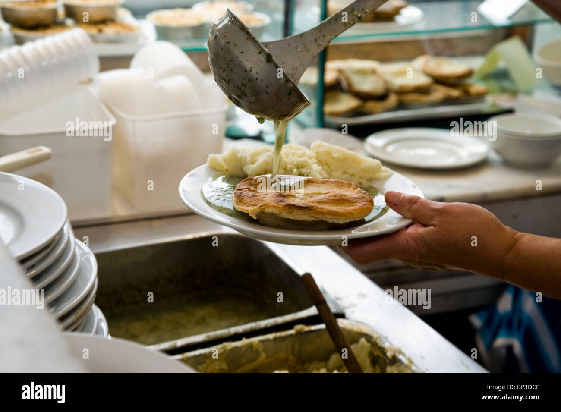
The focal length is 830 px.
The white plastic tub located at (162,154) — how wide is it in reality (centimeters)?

around 17.6 centimeters

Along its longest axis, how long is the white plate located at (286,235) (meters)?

around 0.218 meters

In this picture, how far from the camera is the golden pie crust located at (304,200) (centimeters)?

around 82.6 centimeters

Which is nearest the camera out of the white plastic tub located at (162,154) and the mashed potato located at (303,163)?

the mashed potato

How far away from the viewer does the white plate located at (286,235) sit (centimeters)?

around 78.5 centimeters

